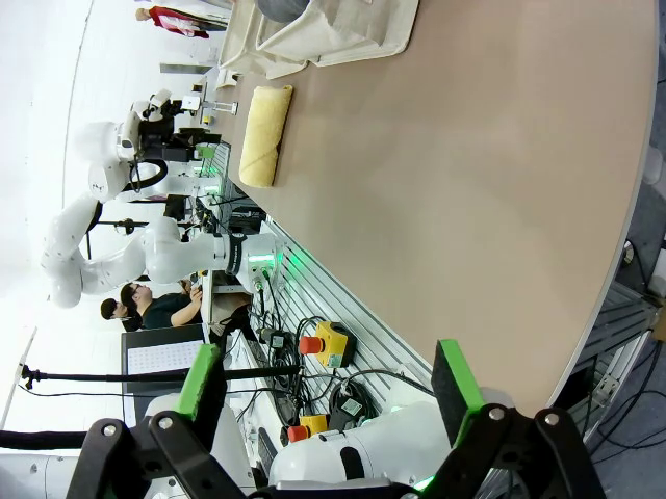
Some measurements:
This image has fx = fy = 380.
Operator: How wide do my fingers need to spread to hold the yellow towel at (267, 136)? In millimeters, please. Answer in JSON.
Robot: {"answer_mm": 77}
Operator: How far off is the yellow towel at (267, 136) from whoever took this picture? In millimeters, please. Answer in JSON.
Robot: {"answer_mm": 734}
